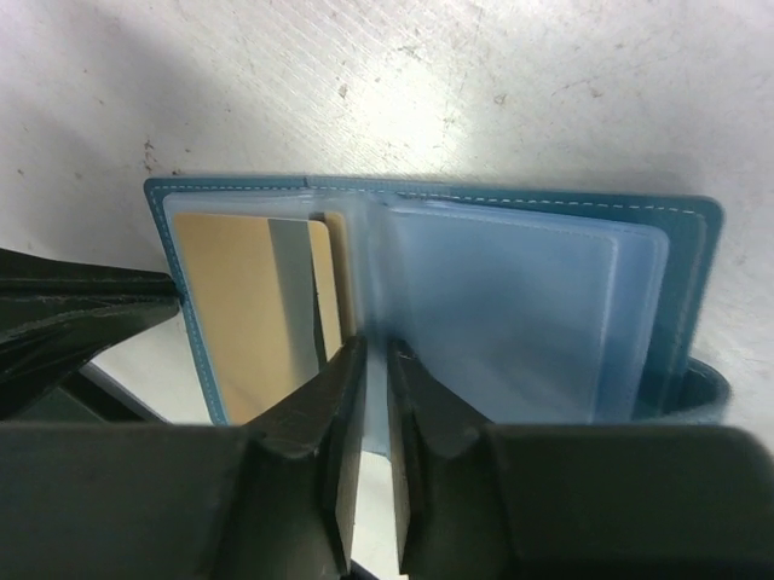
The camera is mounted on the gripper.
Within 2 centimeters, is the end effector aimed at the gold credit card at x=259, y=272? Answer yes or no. no
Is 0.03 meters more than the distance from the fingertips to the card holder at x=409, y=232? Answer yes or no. no
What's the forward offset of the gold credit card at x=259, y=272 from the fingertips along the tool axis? 17 millimeters or so.
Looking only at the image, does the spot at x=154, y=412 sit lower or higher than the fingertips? The spot at x=154, y=412 is lower in the image.
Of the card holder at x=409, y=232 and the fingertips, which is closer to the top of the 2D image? The card holder at x=409, y=232 is nearer the top of the 2D image than the fingertips.
